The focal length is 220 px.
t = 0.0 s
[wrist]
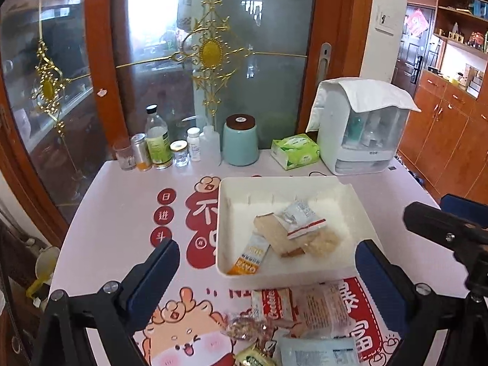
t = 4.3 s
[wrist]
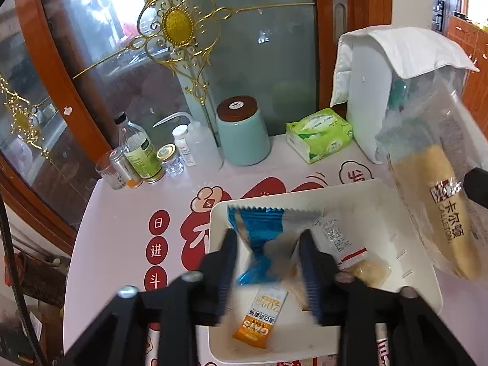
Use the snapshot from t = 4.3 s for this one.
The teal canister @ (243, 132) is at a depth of 43.2 cm.
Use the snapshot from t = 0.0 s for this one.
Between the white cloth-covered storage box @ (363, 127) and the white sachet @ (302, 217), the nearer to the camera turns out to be the white sachet.
